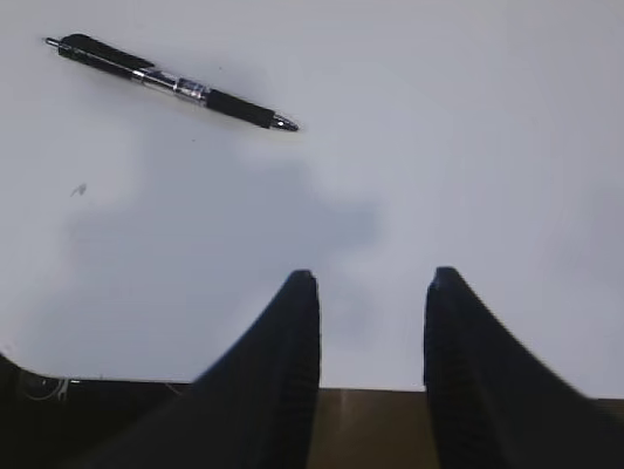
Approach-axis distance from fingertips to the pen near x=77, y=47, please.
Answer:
0.225 m along the approach axis.
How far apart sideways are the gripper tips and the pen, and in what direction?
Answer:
For the pen: 0.158 m to the left.
